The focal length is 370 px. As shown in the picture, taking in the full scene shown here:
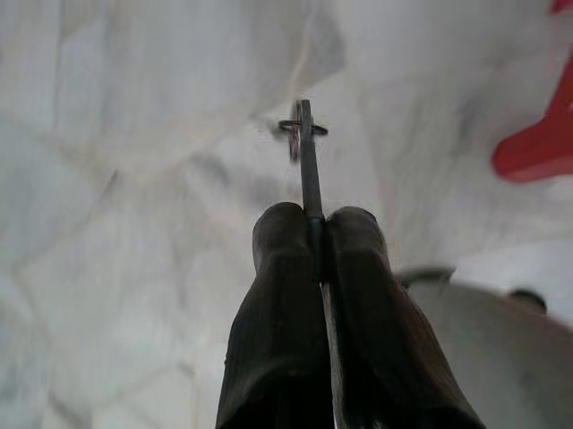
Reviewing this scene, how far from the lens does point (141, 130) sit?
673mm

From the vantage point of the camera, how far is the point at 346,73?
0.63 m

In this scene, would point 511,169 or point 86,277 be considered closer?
point 511,169

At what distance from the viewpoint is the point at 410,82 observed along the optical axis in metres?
0.62

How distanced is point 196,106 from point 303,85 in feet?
0.65

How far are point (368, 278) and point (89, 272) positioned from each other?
2.369ft

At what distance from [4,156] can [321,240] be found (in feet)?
2.95

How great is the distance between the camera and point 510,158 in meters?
0.56

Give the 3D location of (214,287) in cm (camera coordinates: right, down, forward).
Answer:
(-13.1, 13.6, 64.6)

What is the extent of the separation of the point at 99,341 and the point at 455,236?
0.66m

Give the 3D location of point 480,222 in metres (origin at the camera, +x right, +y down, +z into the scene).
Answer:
(0.324, 0.019, 0.605)

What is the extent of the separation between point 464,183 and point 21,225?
842 mm

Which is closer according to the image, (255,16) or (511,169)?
(511,169)

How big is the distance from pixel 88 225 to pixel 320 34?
0.56 metres

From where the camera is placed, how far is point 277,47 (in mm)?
647

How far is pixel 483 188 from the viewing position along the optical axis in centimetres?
60.7

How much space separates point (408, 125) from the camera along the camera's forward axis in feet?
2.04

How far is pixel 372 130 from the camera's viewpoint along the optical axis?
24.69 inches

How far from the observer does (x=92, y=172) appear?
2.264 feet

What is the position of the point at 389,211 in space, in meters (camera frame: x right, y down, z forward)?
(0.173, 0.000, 0.620)

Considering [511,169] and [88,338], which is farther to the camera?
[88,338]
